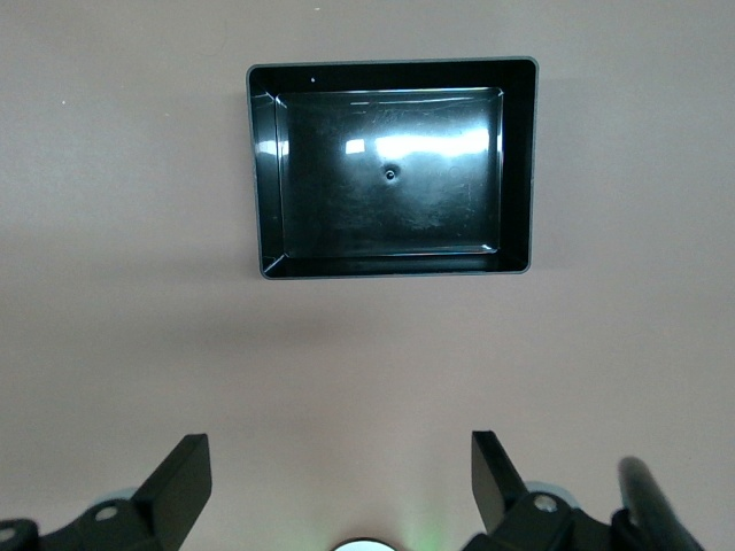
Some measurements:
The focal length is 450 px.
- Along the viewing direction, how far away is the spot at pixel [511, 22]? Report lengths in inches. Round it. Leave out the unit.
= 22
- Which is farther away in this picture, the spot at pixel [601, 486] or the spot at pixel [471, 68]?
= spot at pixel [601, 486]
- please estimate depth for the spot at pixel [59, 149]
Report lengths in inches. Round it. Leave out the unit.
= 24
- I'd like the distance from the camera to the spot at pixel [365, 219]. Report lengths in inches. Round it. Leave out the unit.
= 24
